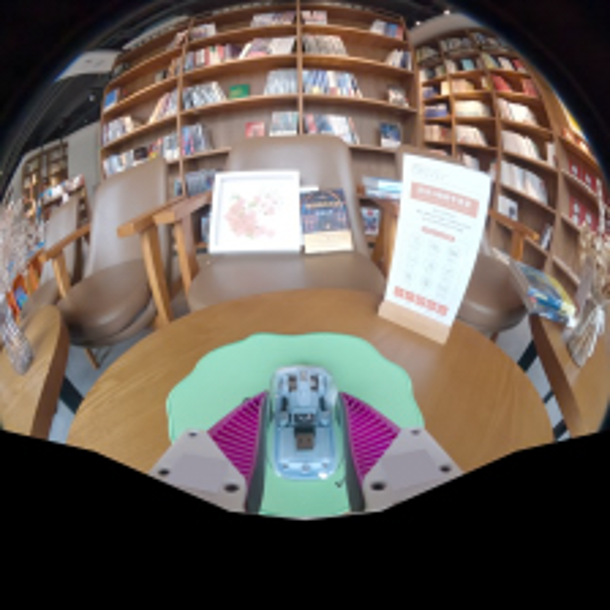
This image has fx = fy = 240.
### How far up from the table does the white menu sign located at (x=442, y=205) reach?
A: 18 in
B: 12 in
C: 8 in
C

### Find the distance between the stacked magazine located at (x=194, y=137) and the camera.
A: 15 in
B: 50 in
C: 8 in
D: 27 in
B

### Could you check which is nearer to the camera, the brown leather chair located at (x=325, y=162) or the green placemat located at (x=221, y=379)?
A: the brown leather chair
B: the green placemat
B

